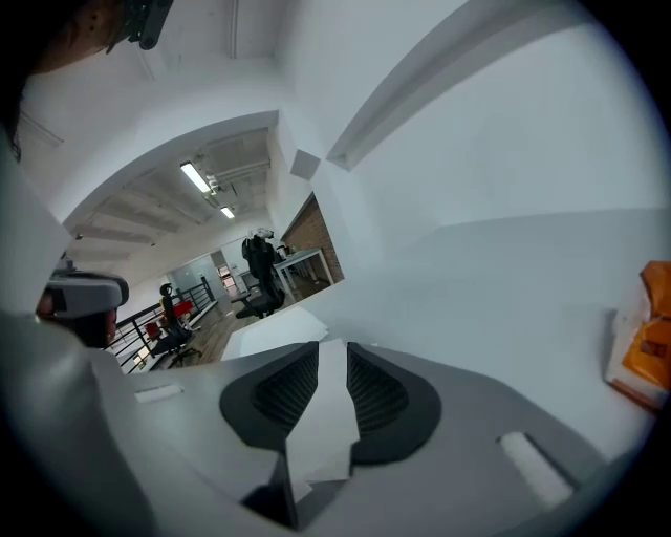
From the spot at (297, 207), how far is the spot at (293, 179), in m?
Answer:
0.483
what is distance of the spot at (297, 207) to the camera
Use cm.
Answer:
258.8
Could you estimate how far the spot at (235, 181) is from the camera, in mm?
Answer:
3719
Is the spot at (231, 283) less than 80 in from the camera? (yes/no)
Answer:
No
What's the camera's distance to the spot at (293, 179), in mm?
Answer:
2220
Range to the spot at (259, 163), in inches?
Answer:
114.7
